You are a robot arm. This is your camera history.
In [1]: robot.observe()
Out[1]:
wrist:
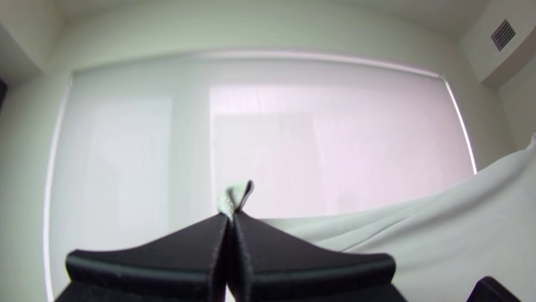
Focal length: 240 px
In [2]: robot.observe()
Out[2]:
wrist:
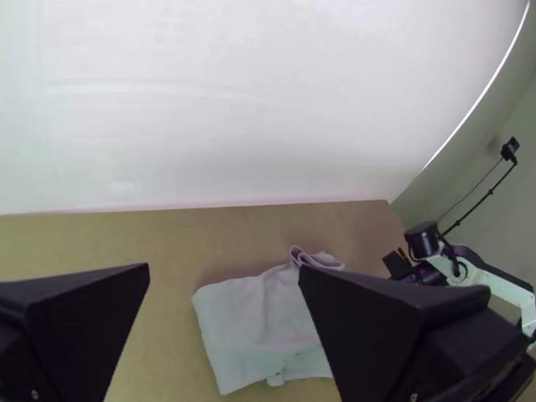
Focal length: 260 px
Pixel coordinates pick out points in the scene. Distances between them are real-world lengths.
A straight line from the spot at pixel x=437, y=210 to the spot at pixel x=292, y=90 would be 157.4 cm long.
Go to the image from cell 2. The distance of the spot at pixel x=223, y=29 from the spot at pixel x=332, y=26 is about 17.5 cm.
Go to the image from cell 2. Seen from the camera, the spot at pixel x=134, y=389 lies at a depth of 25.8 cm.
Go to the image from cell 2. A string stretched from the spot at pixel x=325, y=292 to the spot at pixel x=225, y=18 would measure 32.1 cm.
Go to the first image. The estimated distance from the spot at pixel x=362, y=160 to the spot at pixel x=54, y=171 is 109.4 cm.
